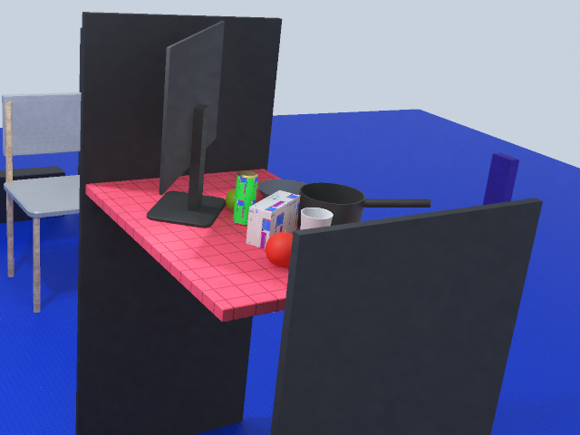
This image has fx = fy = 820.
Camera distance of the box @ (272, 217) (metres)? 1.93
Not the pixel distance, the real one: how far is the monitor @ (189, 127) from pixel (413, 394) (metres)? 0.84
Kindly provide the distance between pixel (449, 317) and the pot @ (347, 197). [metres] 0.62
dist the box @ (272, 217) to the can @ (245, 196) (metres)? 0.15
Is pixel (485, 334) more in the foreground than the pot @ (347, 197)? Yep
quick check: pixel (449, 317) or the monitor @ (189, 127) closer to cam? pixel (449, 317)
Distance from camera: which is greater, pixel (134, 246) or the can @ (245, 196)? pixel (134, 246)
